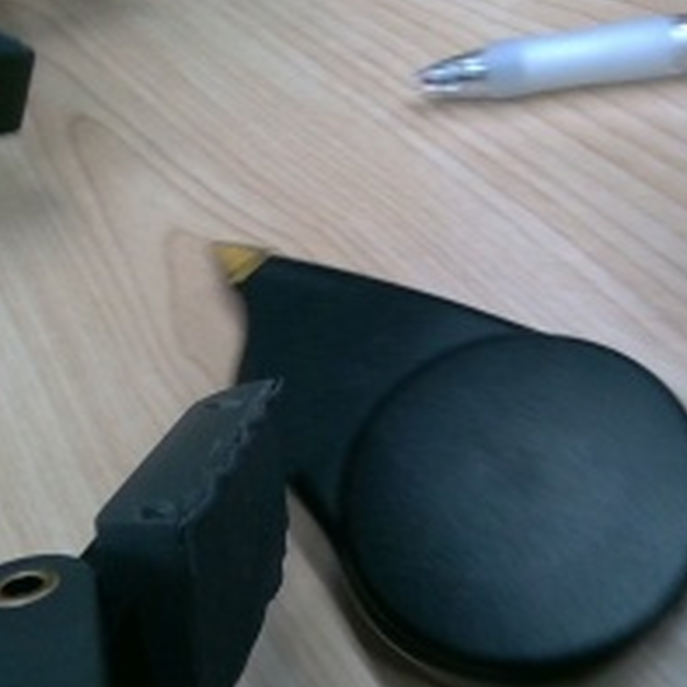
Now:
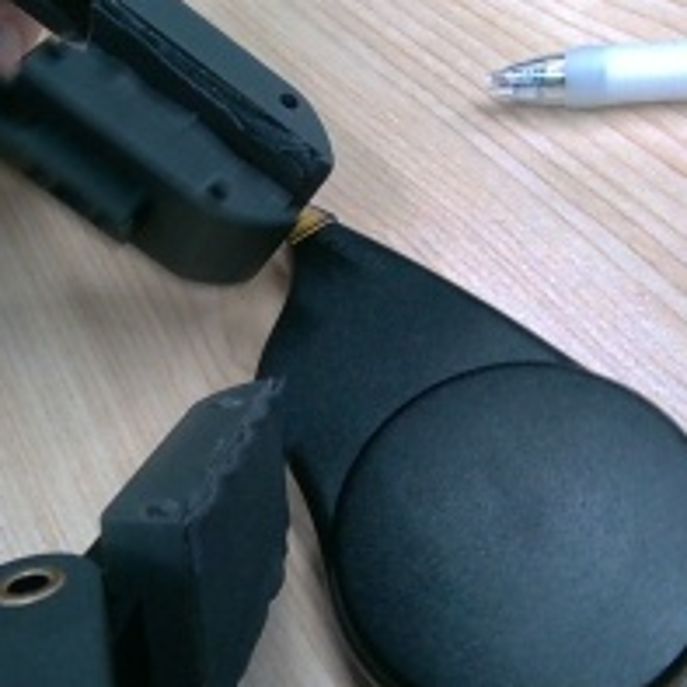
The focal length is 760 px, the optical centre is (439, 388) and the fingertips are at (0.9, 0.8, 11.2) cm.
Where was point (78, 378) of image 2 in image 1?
[43, 379]
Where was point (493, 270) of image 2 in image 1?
[420, 253]
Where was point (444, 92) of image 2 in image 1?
[378, 94]
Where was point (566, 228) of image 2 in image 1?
[489, 210]
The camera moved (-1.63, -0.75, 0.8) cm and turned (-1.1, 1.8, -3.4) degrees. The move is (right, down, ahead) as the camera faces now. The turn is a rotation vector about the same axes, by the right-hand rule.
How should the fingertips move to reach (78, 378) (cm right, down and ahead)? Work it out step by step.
Same point in image 1: (43, 379)
Lens distortion: small
Corrected for the turn = (43, 379) rotated by (1.1, -1.8, 3.4) degrees = (14, 340)
Parallax in x = 14 − 78 = -64 px
Pixels from centre = 14 − 439 = -425 px
Depth = (focal length × move right − pixels from centre × move ahead) ÷ parallax = (760 × (-1.63) − (-425) × 0.8) ÷ (-64) = (-1238.8 − (-340)) ÷ (-64) = -898.8 ÷ (-64) = 14.0 cm
Right of the camera = (x − centre x) × depth ÷ focal length = (78 − 439) × 14.0 ÷ 760 = -6.7 cm
Down from the camera = (y − centre y) × depth ÷ focal length = (378 − 388) × 14.0 ÷ 760 = -0.2 cm
From the fingertips = (right, down, depth) − fingertips = (-6.7, -0.2, 14.0) − (0.9, 0.8, 11.2) = (-7.6, -1.0, 2.8) cm
Would closing now pinch that exact spot? no
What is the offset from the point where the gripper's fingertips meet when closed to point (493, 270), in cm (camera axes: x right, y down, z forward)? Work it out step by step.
Same point in image 1: (420, 253)
Lens distortion: small
Corrected for the turn = (420, 253) rotated by (1.1, -1.8, 3.4) degrees = (405, 236)
Parallax in x = 405 − 493 = -88 px
Pixels from centre = 405 − 439 = -34 px
Depth = (focal length × move right − pixels from centre × move ahead) ÷ parallax = (760 × (-1.63) − (-34) × 0.8) ÷ (-88) = (-1238.8 − (-27.2)) ÷ (-88) = -1211.6 ÷ (-88) = 13.8 cm
Right of the camera = (x − centre x) × depth ÷ focal length = (493 − 439) × 13.8 ÷ 760 = 1.0 cm
Down from the camera = (y − centre y) × depth ÷ focal length = (270 − 388) × 13.8 ÷ 760 = -2.1 cm
From the fingertips = (right, down, depth) − fingertips = (1.0, -2.1, 13.8) − (0.9, 0.8, 11.2) = (0.1, -2.9, 2.6) cm
Would closing now pinch that exact spot? no
